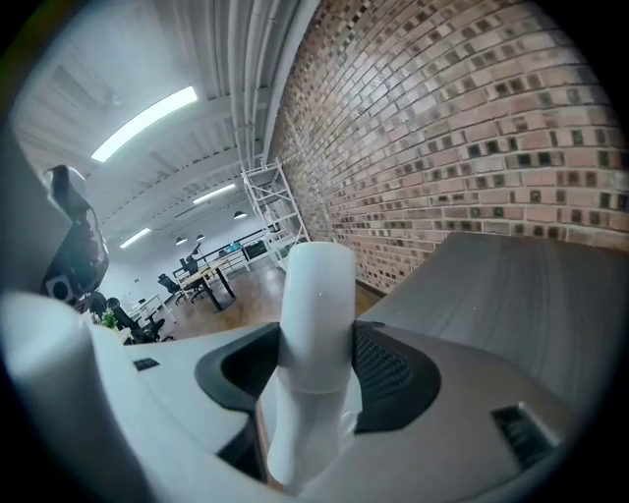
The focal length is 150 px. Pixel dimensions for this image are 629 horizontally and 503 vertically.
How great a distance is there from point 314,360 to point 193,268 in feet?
13.900

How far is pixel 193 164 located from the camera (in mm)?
2511

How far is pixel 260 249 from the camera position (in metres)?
4.221

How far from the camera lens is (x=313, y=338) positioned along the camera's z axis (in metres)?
0.081

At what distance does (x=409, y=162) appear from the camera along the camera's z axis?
23.59 inches

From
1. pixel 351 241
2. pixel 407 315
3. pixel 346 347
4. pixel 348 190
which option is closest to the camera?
pixel 346 347

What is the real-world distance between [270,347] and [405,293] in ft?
1.186

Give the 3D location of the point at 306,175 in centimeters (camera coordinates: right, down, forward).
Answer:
(-9.2, -86.3, 166.6)

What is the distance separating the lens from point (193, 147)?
80.36 inches

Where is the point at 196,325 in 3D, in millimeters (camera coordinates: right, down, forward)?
(-2052, 1377, 1974)

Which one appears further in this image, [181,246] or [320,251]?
[181,246]

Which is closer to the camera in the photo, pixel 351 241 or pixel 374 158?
pixel 374 158

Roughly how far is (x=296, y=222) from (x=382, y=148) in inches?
87.53

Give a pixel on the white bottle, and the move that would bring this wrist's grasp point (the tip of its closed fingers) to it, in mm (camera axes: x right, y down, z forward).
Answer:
(317, 294), offset (10, -24, -18)

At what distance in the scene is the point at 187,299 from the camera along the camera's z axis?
11.562 feet

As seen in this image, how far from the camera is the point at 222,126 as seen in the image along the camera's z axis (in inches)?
76.45

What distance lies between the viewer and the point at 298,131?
133.5cm

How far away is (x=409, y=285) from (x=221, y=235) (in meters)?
4.897
